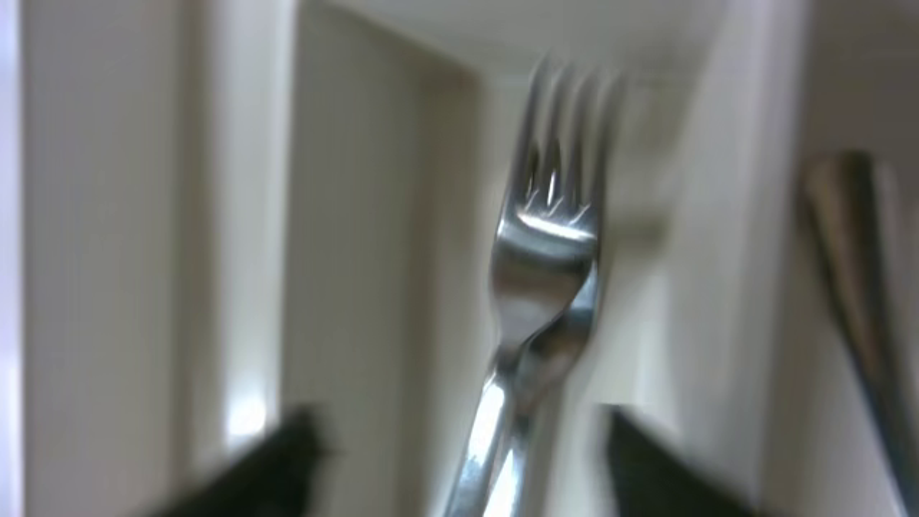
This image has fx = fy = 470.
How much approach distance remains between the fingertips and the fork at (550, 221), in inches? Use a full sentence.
The approach-axis offset between the TCP and the fork at (550, 221) is 1.8in.
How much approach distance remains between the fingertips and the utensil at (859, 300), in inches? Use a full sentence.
The approach-axis offset between the TCP and the utensil at (859, 300) is 1.0in.
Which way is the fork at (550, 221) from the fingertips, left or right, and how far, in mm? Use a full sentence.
I need to move sideways to line up with the fork at (550, 221), and the move is 26mm right.
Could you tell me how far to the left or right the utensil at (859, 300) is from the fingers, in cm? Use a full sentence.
The left/right displacement of the utensil at (859, 300) relative to the tool tip is 9.7cm right.
